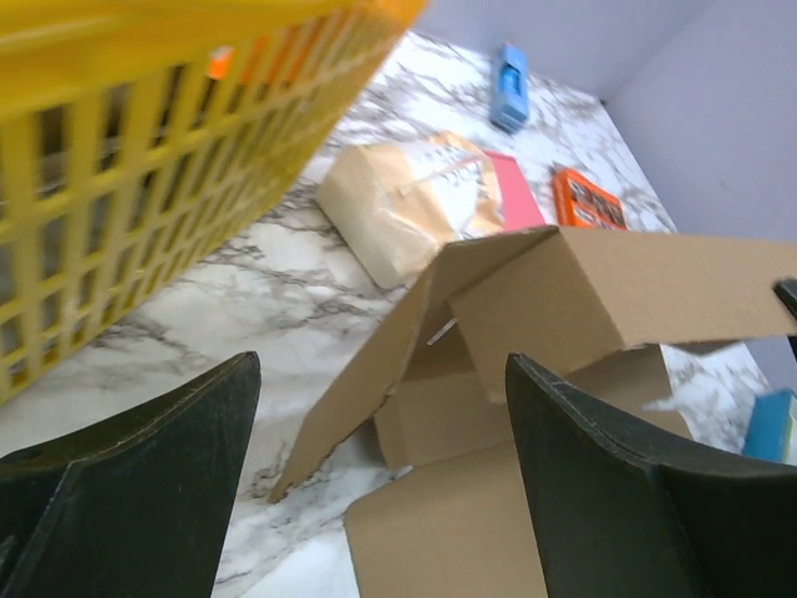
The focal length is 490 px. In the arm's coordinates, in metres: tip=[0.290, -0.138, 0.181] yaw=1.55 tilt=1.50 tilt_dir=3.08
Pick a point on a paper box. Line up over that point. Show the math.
Paper box: at (582, 299)
Going straight down, the gripper lands at: (242, 489)
Error right in the image ≈ 0.080 m
Error up in the image ≈ 0.043 m
Image right, in the arm's axes = (cos(yaw), sin(yaw)) = (cos(1.55), sin(1.55)) = (0.021, 1.000)
Image up, in the arm's axes = (-sin(yaw), cos(yaw)) = (-1.000, 0.021)
Move = error right · image right + error up · image up = 0.080 · (0.021, 1.000) + 0.043 · (-1.000, 0.021) = (-0.041, 0.081) m
Target = tip + move = (0.290, -0.138) + (-0.041, 0.081) = (0.249, -0.057) m
Distance to move = √((-0.041)² + 0.081²) = 0.091 m
Lined up before moving (within 0.02 m)? 0.091 ≥ 0.02, so no
